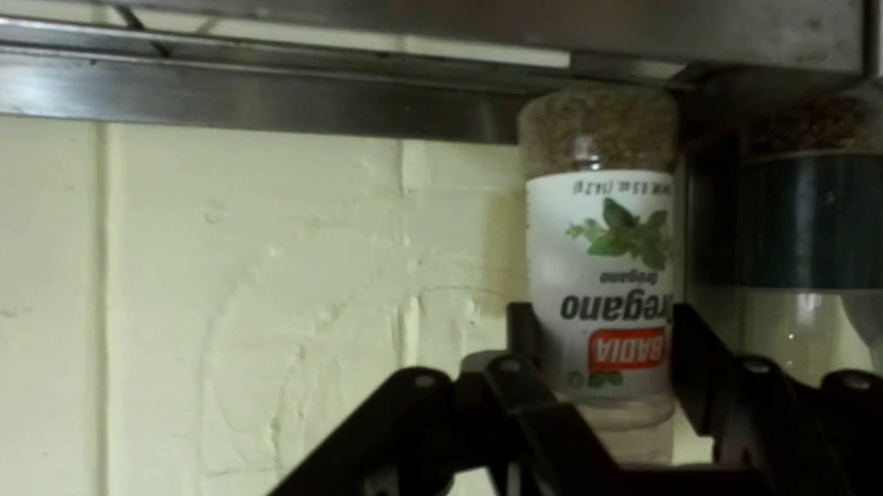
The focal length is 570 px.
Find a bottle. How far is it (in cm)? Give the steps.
Location: (597, 132)
Opposite edges: (530, 274), (673, 276)
Size in the image = sqrt((673 - 530)^2 + (276 - 274)^2) = 143 px
Actual size: about 3.7 cm
Depth = focal length * actual size / size in the image = 570 * 3.7 / 143 = 14.7 cm
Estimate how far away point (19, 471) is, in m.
0.159
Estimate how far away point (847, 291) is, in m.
0.167
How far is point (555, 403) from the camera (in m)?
0.104
